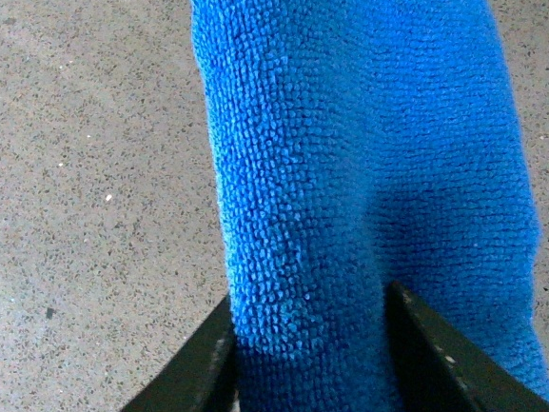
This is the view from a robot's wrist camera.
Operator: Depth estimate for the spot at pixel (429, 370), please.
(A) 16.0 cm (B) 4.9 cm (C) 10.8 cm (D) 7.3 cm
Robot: D
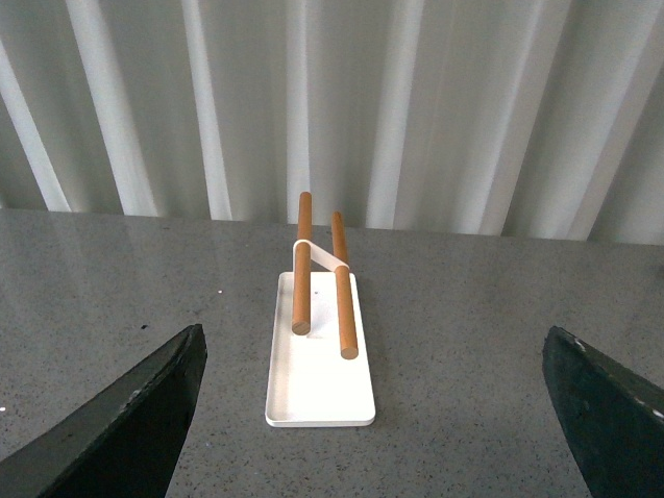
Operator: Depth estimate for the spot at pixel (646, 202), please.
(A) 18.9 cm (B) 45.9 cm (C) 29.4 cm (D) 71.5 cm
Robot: D
